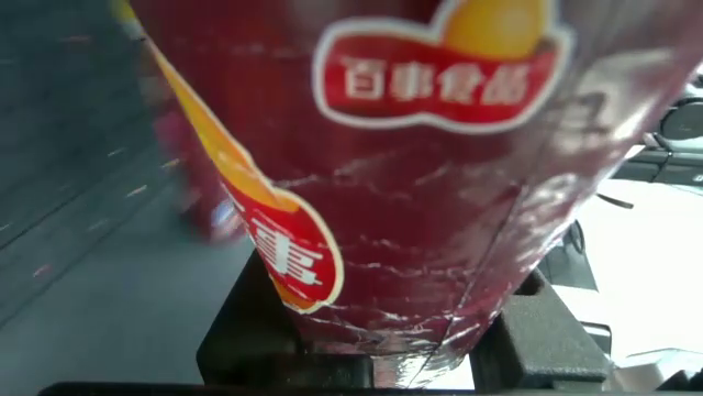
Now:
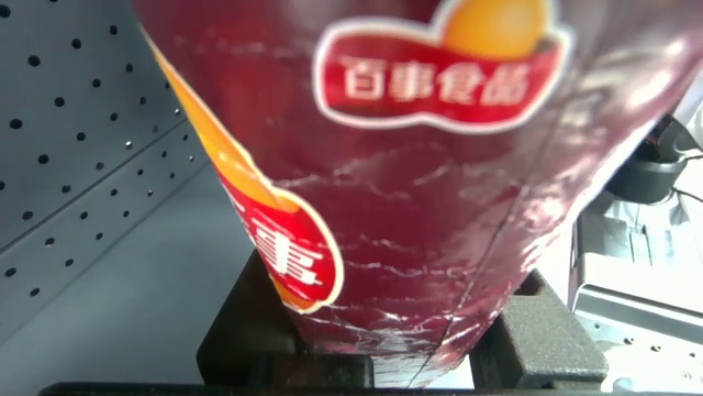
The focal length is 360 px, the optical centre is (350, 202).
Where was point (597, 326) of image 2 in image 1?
hidden
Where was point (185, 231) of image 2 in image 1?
[94, 303]
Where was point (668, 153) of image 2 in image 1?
hidden
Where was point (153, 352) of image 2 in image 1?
out of view
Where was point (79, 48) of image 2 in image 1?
out of view
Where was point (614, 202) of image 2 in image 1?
hidden
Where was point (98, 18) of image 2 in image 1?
out of view
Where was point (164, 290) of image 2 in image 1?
[69, 369]
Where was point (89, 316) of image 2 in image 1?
out of view
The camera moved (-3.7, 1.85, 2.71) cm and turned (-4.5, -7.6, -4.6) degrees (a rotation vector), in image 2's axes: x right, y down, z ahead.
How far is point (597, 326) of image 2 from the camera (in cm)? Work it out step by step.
Same point in image 1: hidden, so can't triangulate
Estimated depth ≈ 42.1 cm
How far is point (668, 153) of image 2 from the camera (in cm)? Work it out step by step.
Same point in image 1: hidden, so can't triangulate
Estimated depth ≈ 47.2 cm
